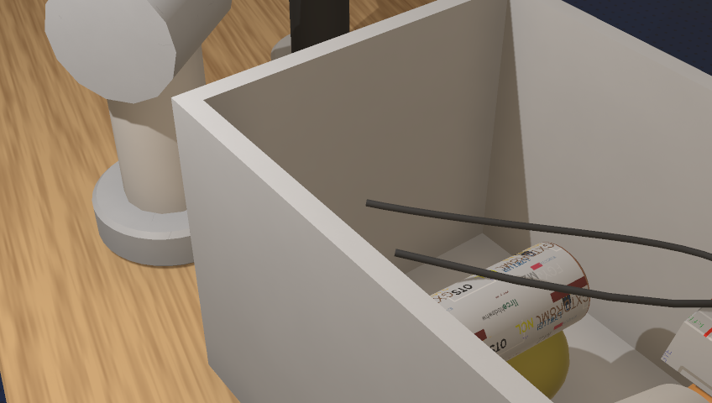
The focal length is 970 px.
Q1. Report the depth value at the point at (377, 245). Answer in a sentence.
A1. The depth is 706 millimetres.

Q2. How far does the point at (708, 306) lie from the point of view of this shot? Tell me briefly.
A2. Around 486 millimetres.

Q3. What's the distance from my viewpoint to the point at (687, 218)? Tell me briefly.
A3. Approximately 598 millimetres.

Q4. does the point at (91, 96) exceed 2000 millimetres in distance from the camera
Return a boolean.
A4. False

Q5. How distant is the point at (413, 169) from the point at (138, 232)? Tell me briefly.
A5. Best guess: 218 millimetres.

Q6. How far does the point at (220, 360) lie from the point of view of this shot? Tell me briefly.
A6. Roughly 652 millimetres from the viewpoint.

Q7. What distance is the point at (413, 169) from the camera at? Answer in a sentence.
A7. It's roughly 686 millimetres from the lens.

